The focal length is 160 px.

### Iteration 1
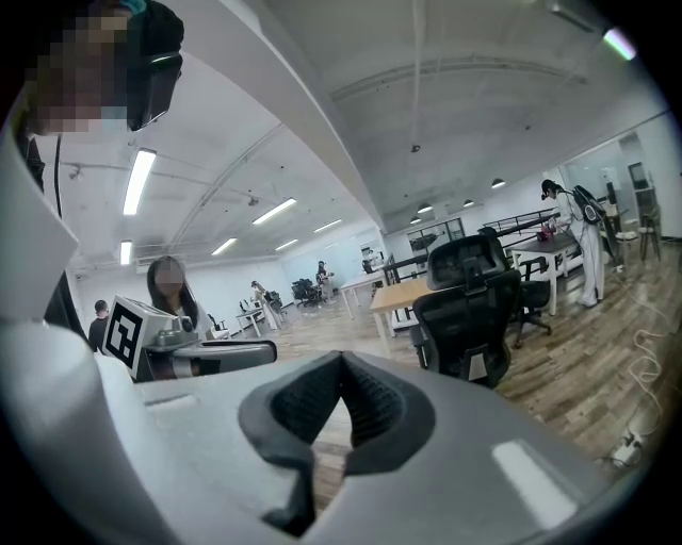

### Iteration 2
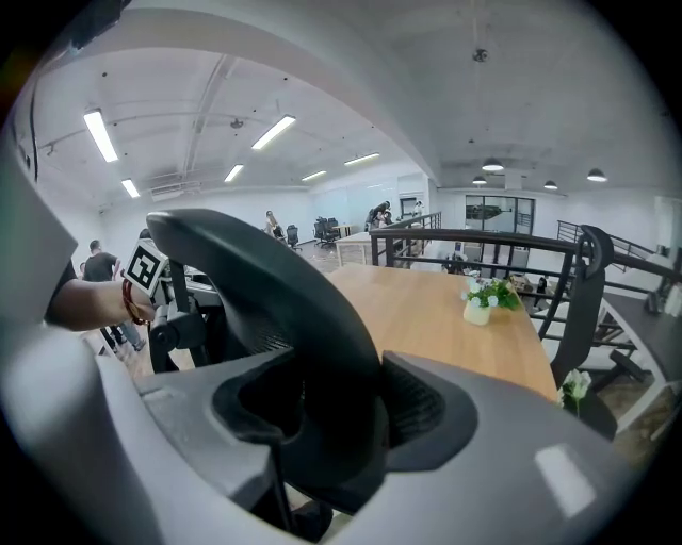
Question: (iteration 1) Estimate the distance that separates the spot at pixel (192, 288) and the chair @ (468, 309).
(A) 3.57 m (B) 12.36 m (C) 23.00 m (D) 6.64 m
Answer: D

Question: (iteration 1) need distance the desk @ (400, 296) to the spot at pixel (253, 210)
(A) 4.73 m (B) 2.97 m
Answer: A

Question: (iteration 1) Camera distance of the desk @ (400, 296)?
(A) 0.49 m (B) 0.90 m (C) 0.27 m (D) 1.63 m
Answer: D

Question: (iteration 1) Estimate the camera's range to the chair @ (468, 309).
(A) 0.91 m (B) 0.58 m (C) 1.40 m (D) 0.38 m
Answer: B

